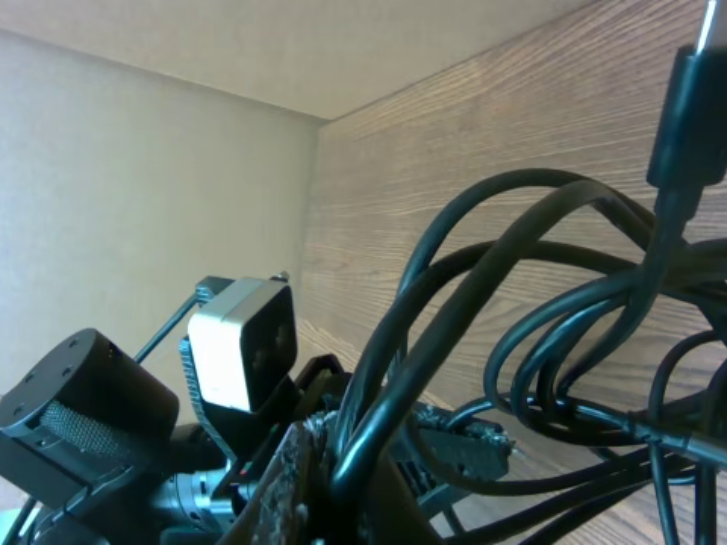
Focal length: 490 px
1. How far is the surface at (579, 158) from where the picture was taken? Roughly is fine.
Relative to the camera, the surface at (579, 158) sits at a depth of 40 cm.
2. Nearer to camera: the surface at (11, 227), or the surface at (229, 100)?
Comparing the surface at (11, 227) with the surface at (229, 100), the nearer to the camera is the surface at (11, 227).
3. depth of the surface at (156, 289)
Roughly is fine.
The camera is separated from the surface at (156, 289) by 88 cm.
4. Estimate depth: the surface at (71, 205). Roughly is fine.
The surface at (71, 205) is at a depth of 80 cm.
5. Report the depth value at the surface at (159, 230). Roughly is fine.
The estimated depth of the surface at (159, 230) from the camera is 87 cm.
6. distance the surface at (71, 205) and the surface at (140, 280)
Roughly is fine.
The distance of the surface at (71, 205) from the surface at (140, 280) is about 17 cm.
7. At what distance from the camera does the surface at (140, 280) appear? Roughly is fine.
The picture puts the surface at (140, 280) at a depth of 86 cm.
